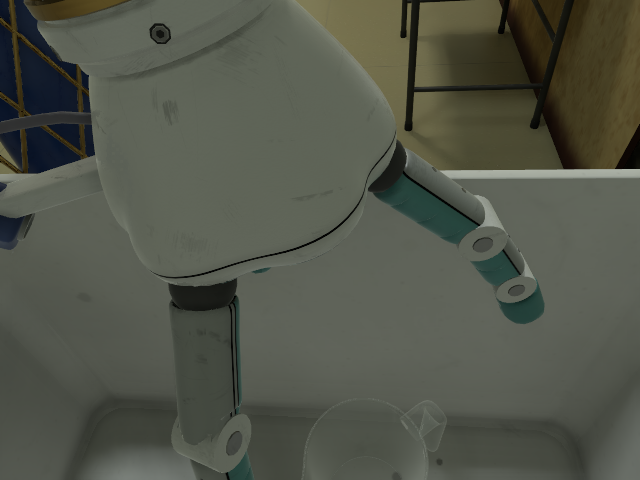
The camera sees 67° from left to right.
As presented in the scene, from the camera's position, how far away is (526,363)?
42.1 cm

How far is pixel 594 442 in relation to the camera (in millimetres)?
439

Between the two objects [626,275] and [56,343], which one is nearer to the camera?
[626,275]

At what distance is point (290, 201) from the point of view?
0.371 ft

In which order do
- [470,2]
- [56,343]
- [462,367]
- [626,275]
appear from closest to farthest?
1. [626,275]
2. [462,367]
3. [56,343]
4. [470,2]

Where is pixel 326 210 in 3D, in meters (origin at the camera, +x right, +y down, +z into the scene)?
(0.002, -0.007, 0.117)

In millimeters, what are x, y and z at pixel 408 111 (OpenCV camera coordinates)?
(312, -453, 1708)

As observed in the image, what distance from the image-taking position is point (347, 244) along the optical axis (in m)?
0.341

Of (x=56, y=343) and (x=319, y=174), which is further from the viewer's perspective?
(x=56, y=343)

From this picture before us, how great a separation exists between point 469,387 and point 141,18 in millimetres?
444

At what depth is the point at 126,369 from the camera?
49.7 cm

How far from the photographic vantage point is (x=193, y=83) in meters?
0.104

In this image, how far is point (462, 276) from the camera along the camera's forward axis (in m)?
0.352

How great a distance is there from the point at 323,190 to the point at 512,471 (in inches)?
18.05

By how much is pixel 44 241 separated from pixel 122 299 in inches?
3.07

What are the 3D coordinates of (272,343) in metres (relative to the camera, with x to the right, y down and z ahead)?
(-0.043, 0.094, 0.438)

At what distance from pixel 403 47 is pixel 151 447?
2088 mm

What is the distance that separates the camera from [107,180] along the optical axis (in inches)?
5.13

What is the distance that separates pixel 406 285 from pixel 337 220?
0.256 meters

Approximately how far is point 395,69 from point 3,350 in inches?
76.43

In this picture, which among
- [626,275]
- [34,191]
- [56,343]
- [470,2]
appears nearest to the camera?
[34,191]

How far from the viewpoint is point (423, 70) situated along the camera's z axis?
204.8cm

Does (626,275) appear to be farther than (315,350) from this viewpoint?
No
